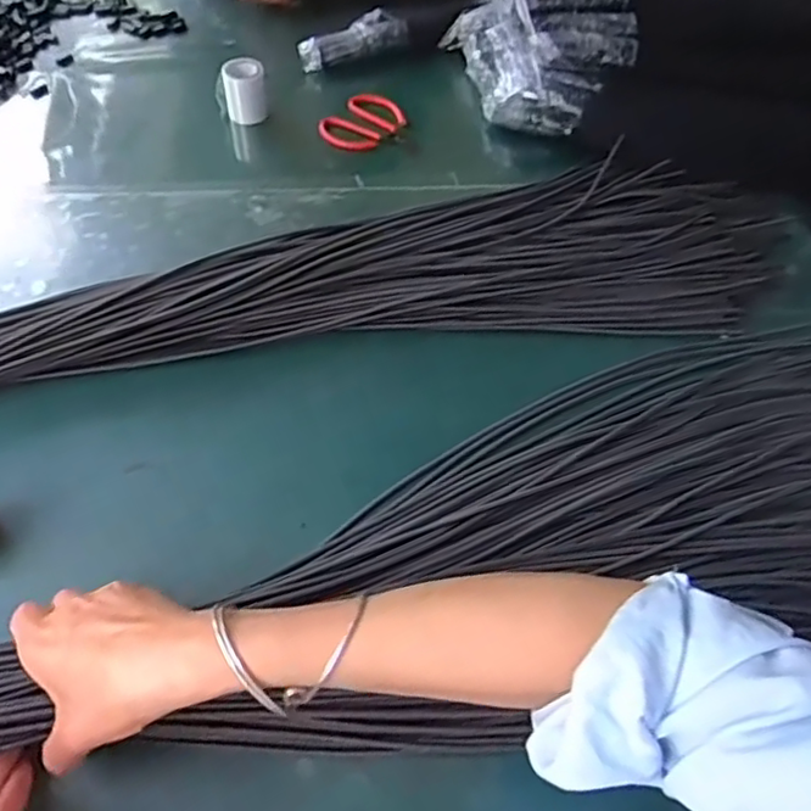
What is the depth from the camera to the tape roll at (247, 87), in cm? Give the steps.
Edge pixels: (239, 57), (248, 126)
Physical size across the view ≈ 7.4 cm
Size in pixels = sqrt((248 - 239)^2 + (126 - 57)^2) = 70 px
Focal length ≈ 710 px
Depth = focal length * physical size / size in pixels = 710 * 7.4 / 70 = 75.1 cm
